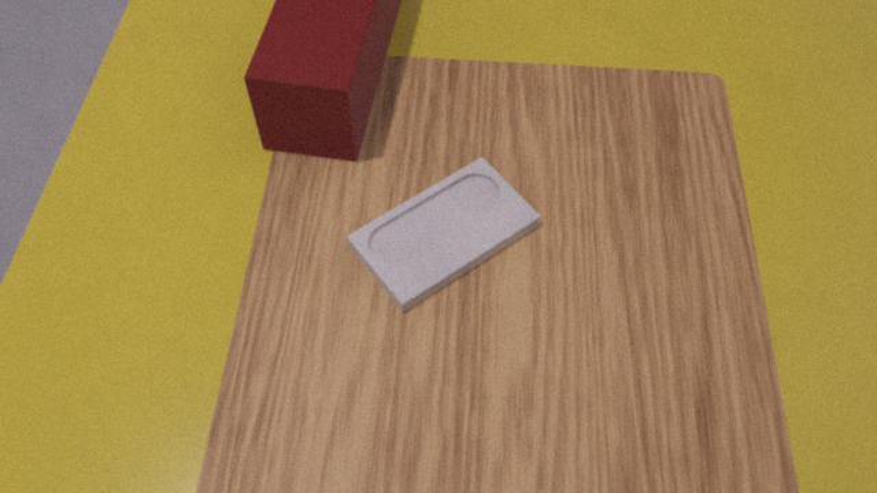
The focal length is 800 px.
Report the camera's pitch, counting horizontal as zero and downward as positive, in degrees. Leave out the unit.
57
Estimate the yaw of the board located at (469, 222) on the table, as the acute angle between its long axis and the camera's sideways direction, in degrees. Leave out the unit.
37
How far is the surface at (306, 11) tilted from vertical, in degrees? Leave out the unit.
90
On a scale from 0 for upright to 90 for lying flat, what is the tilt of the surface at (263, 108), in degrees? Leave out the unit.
0
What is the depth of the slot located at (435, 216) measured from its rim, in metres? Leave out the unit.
0.004
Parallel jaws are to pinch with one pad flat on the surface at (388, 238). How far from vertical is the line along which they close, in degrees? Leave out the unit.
0
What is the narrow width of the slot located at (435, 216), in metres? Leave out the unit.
0.030
